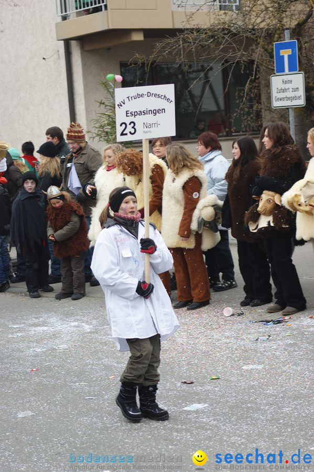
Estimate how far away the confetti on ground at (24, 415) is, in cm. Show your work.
Opposite edges: (16, 416), (34, 413)
Real span ≈ 13.2 cm
Span in the image = sqrt((34 - 16)^2 + (416 - 413)^2) = 18 px
Focal length ≈ 1180 px
Depth = focal length * real span / span in the image = 1180 * 13.2 / 18 = 865.3 cm
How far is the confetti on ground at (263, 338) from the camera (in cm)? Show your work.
Opposite edges: (255, 339), (271, 337)
Real span ≈ 15.1 cm
Span in the image = sqrt((271 - 255)^2 + (339 - 337)^2) = 16 px
Depth = focal length * real span / span in the image = 1180 * 15.1 / 16 = 1113.6 cm
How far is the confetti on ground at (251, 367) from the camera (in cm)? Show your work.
Opposite edges: (241, 367), (263, 366)
Real span ≈ 18.1 cm
Span in the image = sqrt((263 - 241)^2 + (367 - 366)^2) = 22 px
Depth = focal length * real span / span in the image = 1180 * 18.1 / 22 = 970.8 cm
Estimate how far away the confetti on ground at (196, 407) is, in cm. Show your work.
Opposite edges: (183, 408), (207, 406)
Real span ≈ 17.6 cm
Span in the image = sqrt((207 - 183)^2 + (408 - 406)^2) = 24 px
Depth = focal length * real span / span in the image = 1180 * 17.6 / 24 = 865.3 cm
